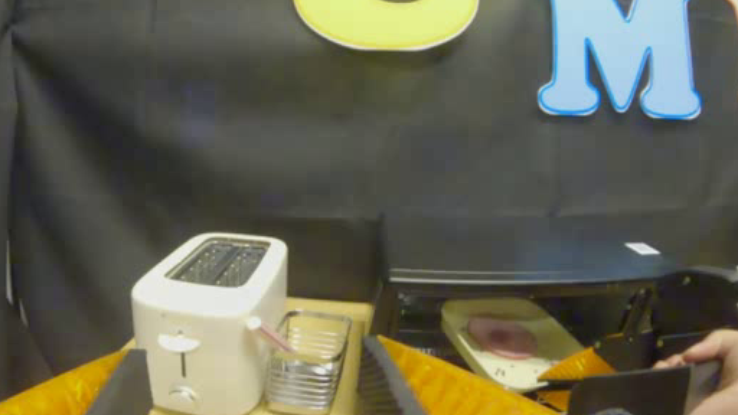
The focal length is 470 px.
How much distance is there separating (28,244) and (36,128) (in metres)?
0.275

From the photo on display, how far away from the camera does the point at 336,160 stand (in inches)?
29.33

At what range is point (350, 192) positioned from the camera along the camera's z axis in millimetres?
760

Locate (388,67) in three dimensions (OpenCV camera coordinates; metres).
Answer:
(0.039, -0.251, 0.709)

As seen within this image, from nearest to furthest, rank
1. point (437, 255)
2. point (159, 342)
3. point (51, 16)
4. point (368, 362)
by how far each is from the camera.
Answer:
point (368, 362)
point (159, 342)
point (437, 255)
point (51, 16)

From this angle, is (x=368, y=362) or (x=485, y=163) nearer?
(x=368, y=362)

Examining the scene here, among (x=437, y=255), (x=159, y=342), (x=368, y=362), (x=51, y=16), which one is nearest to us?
(x=368, y=362)

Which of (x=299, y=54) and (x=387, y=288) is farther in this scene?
(x=299, y=54)

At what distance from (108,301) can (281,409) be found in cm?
52.9

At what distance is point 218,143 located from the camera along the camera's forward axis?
0.728m

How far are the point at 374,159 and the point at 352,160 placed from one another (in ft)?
0.116

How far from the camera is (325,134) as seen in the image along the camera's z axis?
2.404 feet

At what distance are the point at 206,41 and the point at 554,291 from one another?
0.652 m

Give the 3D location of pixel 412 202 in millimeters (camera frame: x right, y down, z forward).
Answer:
(74, -8, 768)

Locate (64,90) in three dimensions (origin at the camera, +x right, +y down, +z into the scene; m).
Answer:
(-0.530, -0.229, 0.656)

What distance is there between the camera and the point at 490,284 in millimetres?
441

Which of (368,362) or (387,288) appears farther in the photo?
(387,288)

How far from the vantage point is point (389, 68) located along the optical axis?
70.9cm

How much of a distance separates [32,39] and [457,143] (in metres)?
0.780

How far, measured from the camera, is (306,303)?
0.799m

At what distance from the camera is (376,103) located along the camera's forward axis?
2.374 ft

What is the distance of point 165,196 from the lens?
75.6cm

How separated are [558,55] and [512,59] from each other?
0.092m
